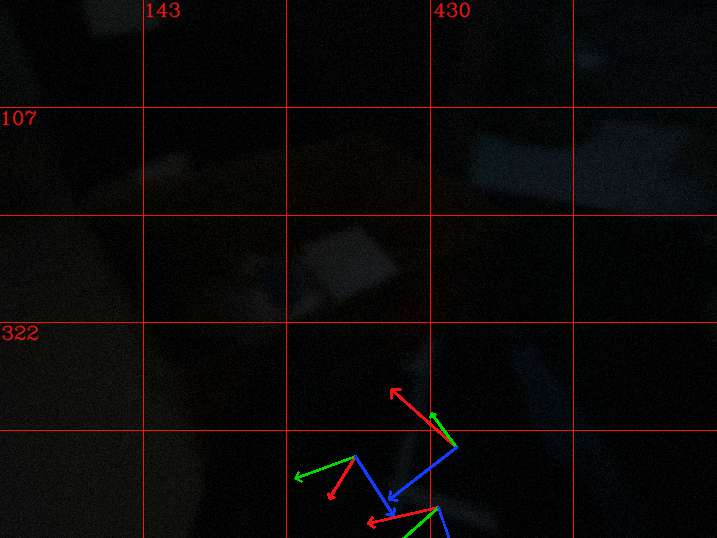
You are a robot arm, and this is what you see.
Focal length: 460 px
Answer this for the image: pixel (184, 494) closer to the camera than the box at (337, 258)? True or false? False
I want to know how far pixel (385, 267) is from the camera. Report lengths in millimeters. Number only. 674
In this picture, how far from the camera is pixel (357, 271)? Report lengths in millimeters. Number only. 665
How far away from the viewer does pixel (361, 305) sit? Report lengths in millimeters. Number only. 467
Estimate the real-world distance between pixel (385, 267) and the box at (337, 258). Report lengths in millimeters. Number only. 73
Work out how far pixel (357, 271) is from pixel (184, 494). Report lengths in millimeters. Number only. 545
